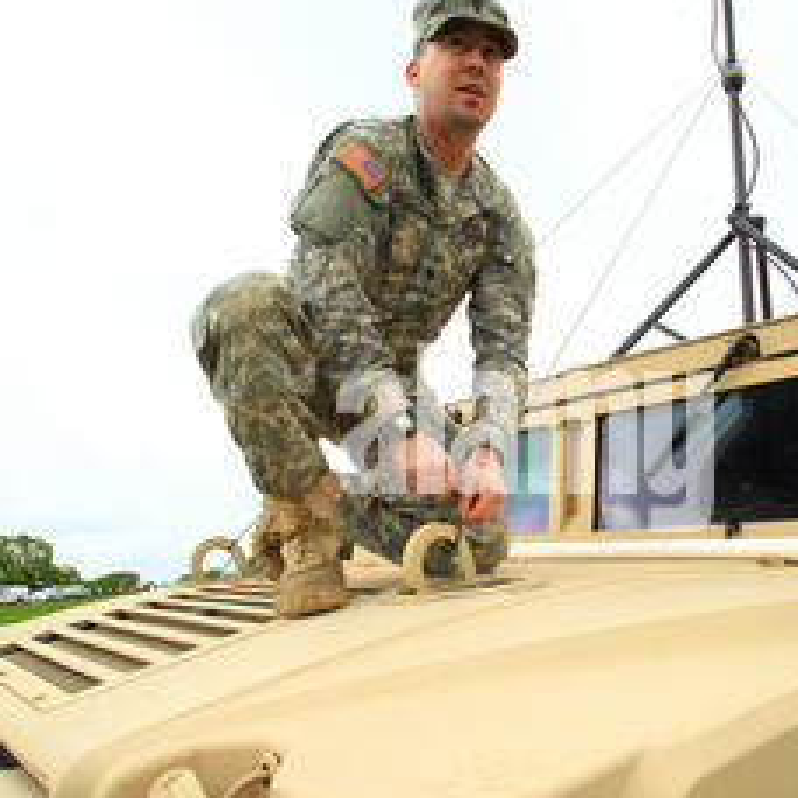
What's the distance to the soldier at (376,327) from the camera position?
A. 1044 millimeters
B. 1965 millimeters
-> B. 1965 millimeters
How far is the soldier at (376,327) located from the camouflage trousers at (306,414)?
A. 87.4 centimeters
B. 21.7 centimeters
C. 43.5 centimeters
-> B. 21.7 centimeters
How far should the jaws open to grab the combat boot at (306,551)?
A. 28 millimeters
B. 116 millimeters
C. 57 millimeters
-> B. 116 millimeters
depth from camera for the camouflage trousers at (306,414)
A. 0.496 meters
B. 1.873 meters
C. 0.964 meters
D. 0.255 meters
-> B. 1.873 meters
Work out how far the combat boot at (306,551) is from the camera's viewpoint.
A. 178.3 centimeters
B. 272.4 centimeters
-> A. 178.3 centimeters
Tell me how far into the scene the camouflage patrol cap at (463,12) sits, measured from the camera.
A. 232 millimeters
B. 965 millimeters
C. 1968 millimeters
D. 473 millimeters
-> C. 1968 millimeters
